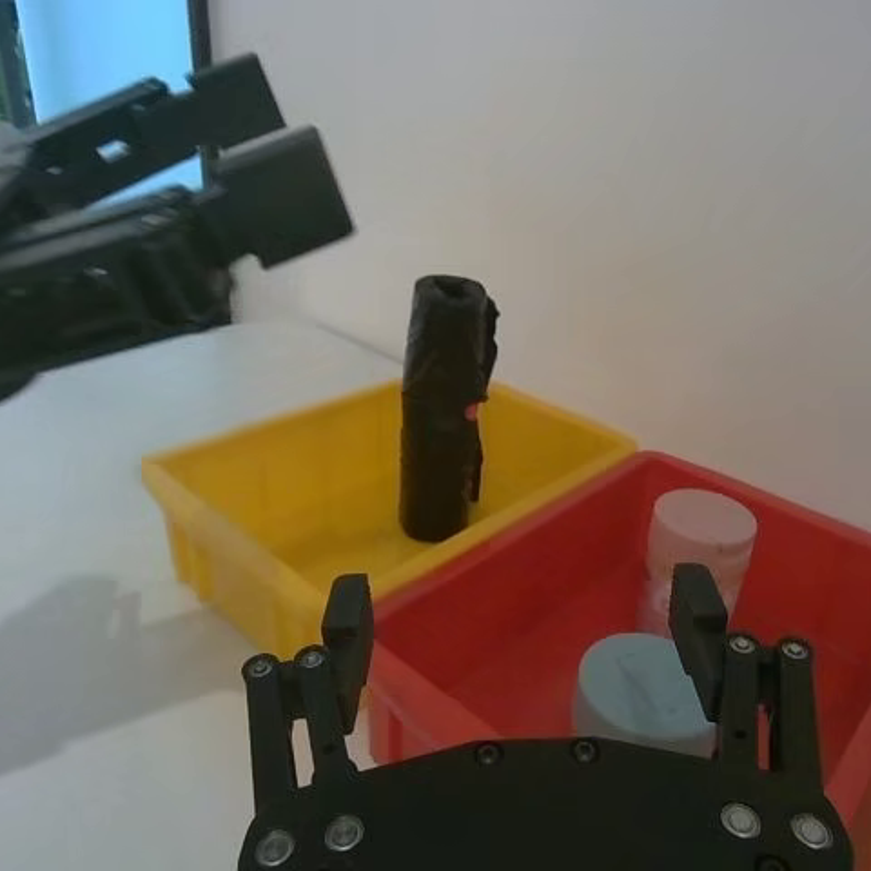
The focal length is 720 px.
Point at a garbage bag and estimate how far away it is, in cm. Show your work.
Position in the image: (447, 409)
Edge pixels: (402, 404), (478, 414)
Size in pixels = √((478 − 402)² + (414 − 404)²) = 77 px
True size ≈ 4.4 cm
Distance = focal length × true size ÷ size in pixels = 720 × 4.4 ÷ 77 = 41.1 cm
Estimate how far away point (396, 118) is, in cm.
62.5
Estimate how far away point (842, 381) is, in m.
0.432
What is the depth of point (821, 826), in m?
0.096
